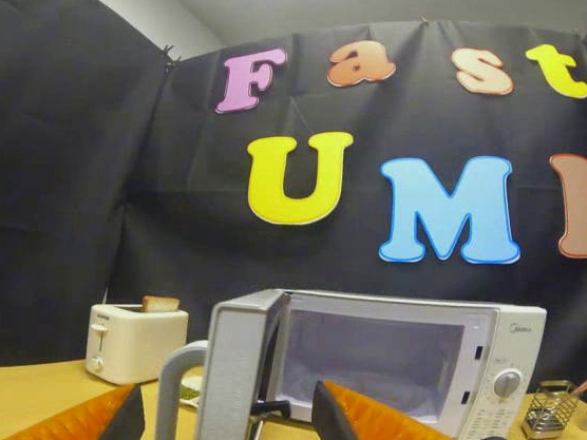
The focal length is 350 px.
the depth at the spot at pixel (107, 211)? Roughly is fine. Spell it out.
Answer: forty inches
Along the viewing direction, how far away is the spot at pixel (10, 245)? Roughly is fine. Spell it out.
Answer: twenty-seven inches
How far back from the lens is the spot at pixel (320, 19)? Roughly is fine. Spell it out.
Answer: eighty-four inches
